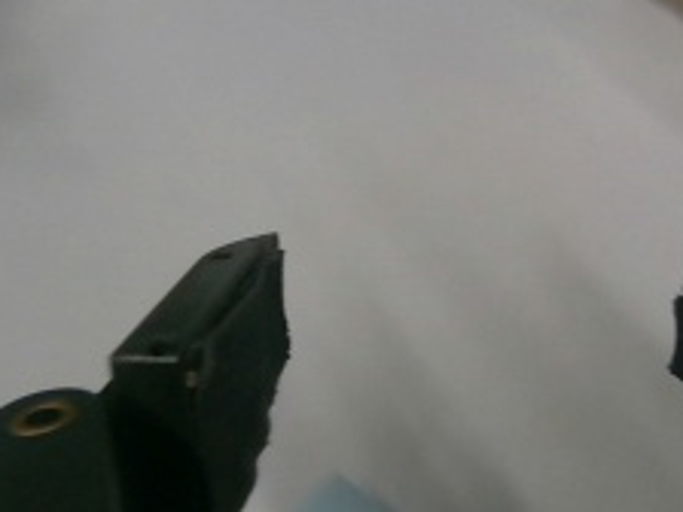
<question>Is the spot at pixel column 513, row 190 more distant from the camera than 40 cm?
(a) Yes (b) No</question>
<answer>b</answer>
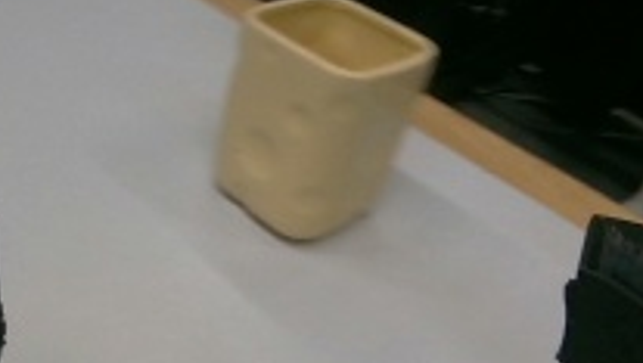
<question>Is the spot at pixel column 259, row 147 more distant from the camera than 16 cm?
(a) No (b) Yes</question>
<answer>b</answer>
